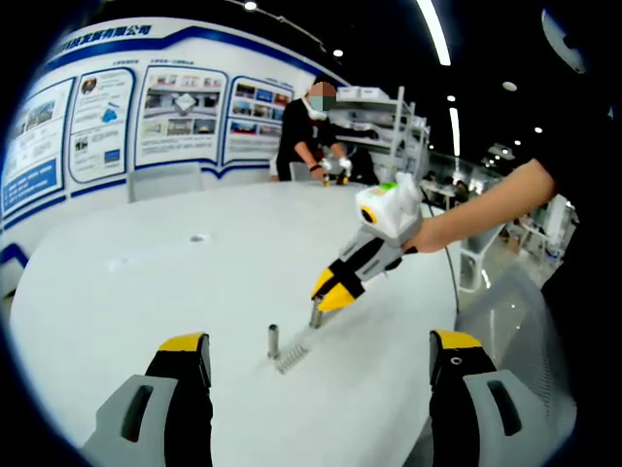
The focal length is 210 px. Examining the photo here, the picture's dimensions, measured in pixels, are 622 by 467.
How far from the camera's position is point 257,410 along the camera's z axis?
15.9 centimetres

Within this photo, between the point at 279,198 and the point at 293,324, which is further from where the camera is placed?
the point at 279,198

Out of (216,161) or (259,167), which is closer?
(216,161)

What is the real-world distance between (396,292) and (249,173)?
2.42 meters

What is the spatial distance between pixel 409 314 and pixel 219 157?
2.34m

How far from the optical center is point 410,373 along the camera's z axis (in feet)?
0.72

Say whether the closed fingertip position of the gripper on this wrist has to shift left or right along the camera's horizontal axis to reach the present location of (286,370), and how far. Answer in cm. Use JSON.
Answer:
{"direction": "left", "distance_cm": 4.1}

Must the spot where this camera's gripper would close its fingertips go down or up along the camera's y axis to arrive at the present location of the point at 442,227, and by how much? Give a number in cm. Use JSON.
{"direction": "up", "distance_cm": 7.4}

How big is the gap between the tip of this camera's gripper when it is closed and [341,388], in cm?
15.3

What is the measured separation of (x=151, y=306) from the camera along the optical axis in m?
0.25

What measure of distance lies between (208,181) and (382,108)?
7.796 feet

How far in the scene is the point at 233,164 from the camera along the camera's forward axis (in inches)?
86.33

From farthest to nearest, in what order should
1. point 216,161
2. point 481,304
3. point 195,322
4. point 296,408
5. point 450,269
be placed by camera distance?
1. point 216,161
2. point 450,269
3. point 481,304
4. point 195,322
5. point 296,408

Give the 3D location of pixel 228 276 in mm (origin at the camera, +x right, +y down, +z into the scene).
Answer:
(-170, 75, 371)

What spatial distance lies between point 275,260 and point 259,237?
0.401 feet

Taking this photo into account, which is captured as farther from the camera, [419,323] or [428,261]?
[428,261]

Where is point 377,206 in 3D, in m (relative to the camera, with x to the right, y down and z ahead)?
(0.070, -0.036, 0.226)

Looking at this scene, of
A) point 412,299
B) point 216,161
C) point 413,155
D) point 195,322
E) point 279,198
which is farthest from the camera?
point 413,155

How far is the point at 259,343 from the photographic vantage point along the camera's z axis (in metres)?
0.25

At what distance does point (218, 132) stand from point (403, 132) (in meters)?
2.35

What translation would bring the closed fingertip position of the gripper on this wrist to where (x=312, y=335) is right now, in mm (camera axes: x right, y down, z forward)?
(-9, 83, 163)

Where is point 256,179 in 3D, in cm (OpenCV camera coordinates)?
(-78.0, -76.0, 252.1)

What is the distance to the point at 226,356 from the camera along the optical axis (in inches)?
8.53

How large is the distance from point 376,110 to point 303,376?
10.242ft

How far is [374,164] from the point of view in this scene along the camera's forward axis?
245.1 cm

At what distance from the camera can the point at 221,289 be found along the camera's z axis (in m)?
0.33

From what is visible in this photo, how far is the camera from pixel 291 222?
2.268 ft
